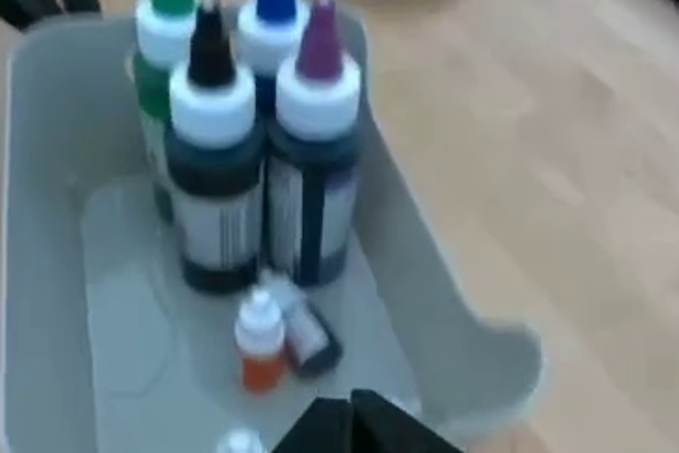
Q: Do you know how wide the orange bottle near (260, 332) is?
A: 1.6 cm
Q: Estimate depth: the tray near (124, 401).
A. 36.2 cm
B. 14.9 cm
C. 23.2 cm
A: C
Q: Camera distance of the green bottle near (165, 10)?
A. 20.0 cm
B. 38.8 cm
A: A
